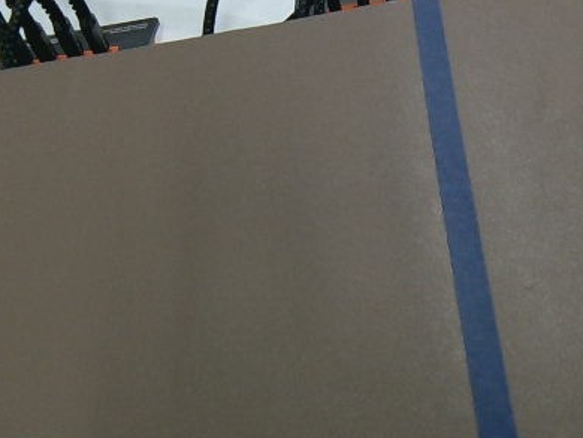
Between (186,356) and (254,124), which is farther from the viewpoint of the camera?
(254,124)

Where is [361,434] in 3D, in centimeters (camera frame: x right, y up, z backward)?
(1.9, -6.0, -18.9)

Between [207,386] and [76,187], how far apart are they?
92 mm

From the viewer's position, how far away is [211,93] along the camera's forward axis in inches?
10.31

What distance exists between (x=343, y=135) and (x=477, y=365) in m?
0.092

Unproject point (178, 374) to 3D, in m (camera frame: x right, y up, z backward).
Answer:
(-0.034, -0.047, -0.210)

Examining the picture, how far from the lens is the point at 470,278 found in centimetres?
20.4

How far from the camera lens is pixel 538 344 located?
190 millimetres

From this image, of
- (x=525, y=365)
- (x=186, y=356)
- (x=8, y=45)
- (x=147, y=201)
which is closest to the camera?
(x=525, y=365)

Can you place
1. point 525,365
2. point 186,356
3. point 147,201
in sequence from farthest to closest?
1. point 147,201
2. point 186,356
3. point 525,365

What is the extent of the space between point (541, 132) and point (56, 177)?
171mm

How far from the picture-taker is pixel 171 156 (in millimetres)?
251

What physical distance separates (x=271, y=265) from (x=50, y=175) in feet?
0.308

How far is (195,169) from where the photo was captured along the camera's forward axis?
24.6 centimetres

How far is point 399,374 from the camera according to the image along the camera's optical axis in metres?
0.195

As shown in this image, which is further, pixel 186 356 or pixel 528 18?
pixel 528 18

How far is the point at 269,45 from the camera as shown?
267mm

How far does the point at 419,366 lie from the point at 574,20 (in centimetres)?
14.0

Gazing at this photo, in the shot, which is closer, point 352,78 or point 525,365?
point 525,365

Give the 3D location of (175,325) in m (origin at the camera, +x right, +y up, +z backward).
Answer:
(-0.036, -0.033, -0.219)

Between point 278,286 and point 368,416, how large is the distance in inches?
1.96

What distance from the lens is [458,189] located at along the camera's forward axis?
8.65 inches

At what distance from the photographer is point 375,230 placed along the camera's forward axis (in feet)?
0.719
